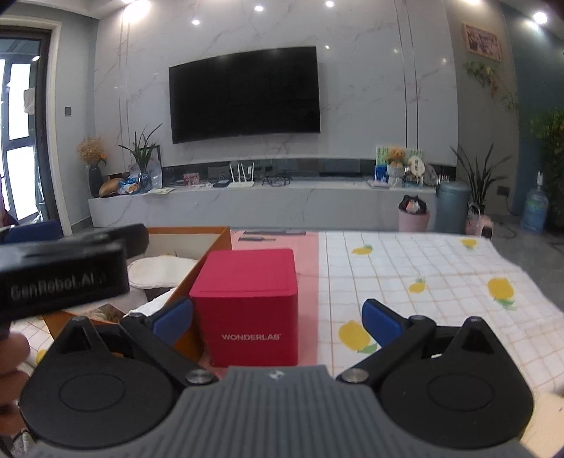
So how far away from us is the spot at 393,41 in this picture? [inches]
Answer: 59.1
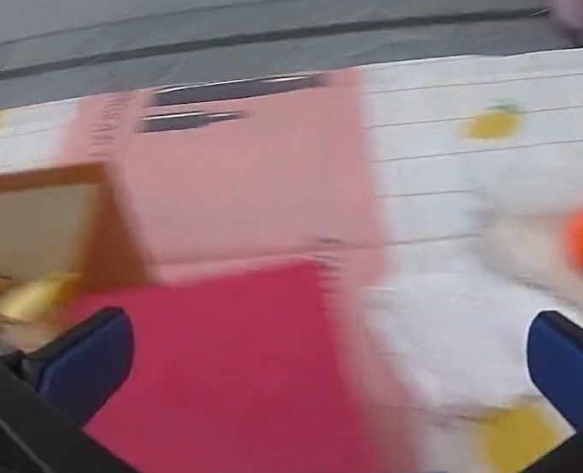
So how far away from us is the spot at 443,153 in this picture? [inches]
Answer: 20.1
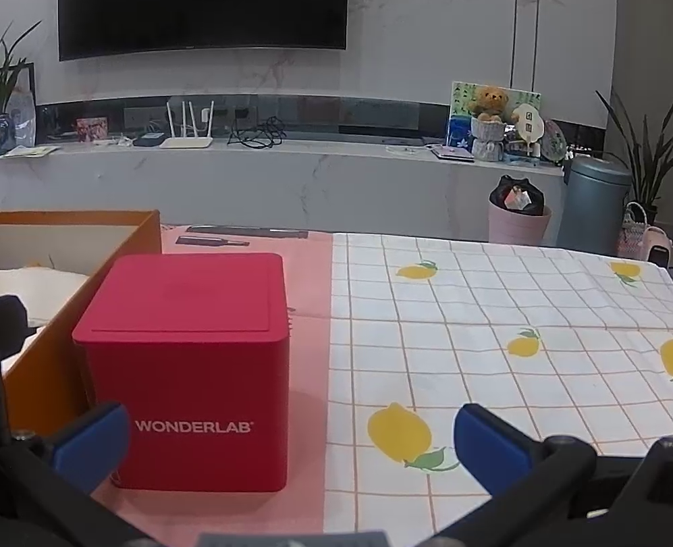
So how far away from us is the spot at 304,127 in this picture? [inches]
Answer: 79.0
